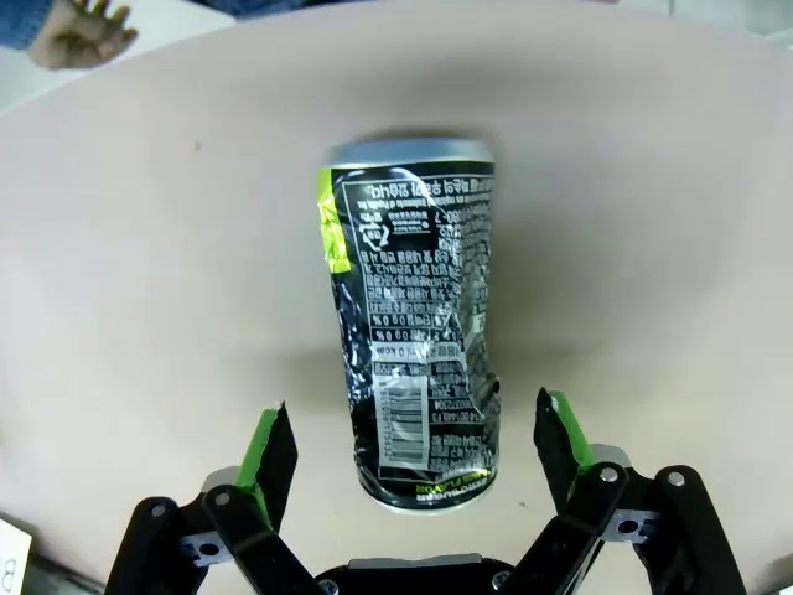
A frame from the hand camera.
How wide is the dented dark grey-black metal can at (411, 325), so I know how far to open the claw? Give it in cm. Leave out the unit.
4.3
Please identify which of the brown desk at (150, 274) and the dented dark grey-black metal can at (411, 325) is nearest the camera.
dented dark grey-black metal can
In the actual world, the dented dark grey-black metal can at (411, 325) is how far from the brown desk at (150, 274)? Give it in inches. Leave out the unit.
4.8
